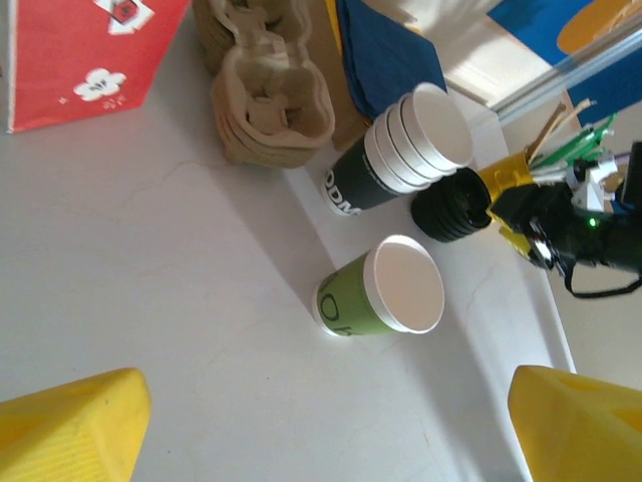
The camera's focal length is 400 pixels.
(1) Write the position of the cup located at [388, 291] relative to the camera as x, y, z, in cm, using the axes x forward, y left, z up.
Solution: (32.5, -5.5, -4.2)
